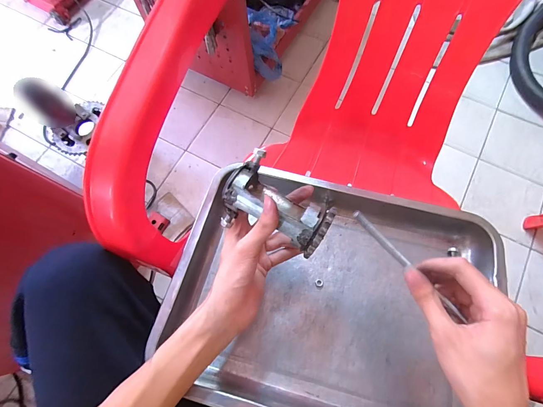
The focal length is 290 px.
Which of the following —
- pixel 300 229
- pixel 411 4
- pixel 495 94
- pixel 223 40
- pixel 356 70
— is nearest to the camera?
pixel 300 229

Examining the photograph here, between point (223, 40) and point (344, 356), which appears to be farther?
point (223, 40)

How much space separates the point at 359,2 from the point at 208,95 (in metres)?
0.750

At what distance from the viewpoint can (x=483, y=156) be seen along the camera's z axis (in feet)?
2.952

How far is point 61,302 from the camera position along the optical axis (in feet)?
0.957

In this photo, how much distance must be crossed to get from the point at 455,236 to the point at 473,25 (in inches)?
10.24

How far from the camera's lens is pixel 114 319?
30.2 cm

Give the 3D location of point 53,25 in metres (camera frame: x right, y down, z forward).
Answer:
(-0.850, -0.696, 1.142)

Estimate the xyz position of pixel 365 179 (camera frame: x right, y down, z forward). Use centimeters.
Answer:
(15.7, -4.0, 49.0)

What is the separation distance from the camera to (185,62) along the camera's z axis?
1.024 ft

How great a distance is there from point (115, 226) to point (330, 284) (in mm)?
272

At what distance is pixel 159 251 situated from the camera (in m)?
0.362

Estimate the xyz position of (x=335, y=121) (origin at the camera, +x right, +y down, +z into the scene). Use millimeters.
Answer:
(103, -134, 474)

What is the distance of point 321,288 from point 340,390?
117 millimetres

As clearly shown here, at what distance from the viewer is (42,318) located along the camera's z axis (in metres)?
0.292

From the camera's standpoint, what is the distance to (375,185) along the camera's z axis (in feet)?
1.595

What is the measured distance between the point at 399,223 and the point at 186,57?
0.352m

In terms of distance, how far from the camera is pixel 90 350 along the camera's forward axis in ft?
0.946

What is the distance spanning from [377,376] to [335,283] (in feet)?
0.377

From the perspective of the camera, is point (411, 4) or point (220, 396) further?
point (411, 4)

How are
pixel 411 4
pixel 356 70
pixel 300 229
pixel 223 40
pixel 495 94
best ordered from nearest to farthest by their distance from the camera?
pixel 300 229 < pixel 411 4 < pixel 356 70 < pixel 223 40 < pixel 495 94

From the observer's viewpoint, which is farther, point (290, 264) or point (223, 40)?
point (223, 40)

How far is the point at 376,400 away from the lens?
0.336 metres
